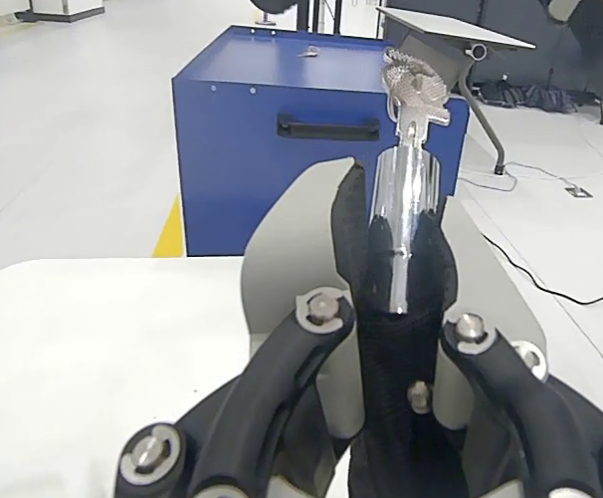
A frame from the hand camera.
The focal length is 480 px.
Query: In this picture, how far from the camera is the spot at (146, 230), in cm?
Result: 191.4
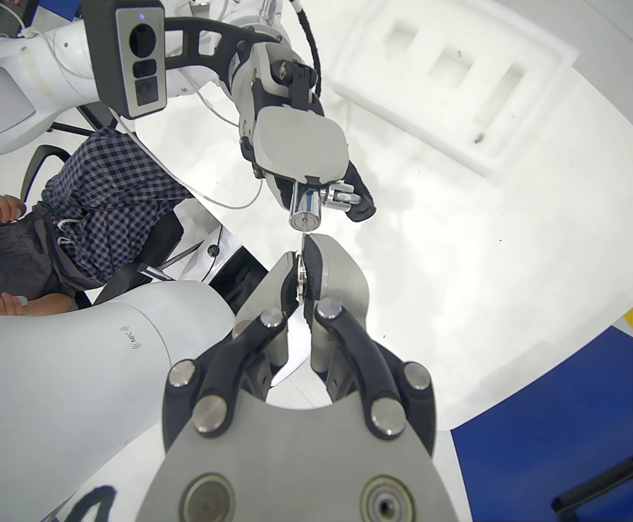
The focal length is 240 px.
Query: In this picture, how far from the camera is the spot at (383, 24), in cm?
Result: 35.5
